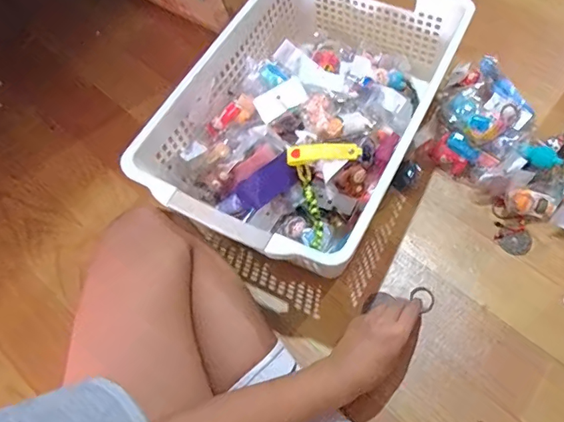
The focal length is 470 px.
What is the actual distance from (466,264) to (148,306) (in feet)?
1.24

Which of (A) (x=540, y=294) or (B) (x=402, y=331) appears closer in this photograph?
(B) (x=402, y=331)

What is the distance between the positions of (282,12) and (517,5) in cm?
41.9

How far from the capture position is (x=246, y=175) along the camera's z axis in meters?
0.59

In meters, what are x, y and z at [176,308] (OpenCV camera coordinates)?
(-0.109, 0.101, 0.512)

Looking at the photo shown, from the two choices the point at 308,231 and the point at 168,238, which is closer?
the point at 168,238

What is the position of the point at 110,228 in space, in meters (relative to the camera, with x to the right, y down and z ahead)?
(-0.182, 0.018, 0.528)

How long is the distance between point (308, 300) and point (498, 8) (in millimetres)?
606

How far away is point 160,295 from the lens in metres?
0.51

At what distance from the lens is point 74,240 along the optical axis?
0.68 metres

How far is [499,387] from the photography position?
1.683ft

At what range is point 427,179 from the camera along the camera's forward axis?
0.64 meters

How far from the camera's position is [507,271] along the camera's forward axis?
1.856 ft

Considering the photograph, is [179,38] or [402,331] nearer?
[402,331]

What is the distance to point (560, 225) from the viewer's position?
561mm

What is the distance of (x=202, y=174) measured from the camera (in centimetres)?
60.9

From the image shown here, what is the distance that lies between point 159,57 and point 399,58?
461 millimetres

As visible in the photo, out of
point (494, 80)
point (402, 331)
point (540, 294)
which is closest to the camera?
point (402, 331)

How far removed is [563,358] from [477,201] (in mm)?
218

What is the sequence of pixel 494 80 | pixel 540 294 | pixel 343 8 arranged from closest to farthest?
pixel 540 294 → pixel 494 80 → pixel 343 8

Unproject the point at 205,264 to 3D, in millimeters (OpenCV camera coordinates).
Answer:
(-81, 57, 519)

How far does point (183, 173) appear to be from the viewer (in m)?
0.62

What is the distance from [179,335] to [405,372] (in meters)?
0.26
